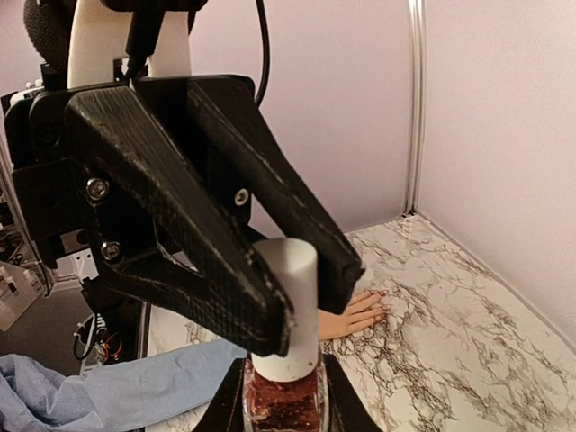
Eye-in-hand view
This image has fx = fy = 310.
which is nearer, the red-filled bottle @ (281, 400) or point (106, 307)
The red-filled bottle @ (281, 400).

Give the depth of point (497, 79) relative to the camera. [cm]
47.4 cm.

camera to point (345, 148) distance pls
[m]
0.744 m.

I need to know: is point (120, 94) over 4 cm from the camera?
Yes.

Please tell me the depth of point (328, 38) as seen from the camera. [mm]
619 mm.

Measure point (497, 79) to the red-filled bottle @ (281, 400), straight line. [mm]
673 mm.

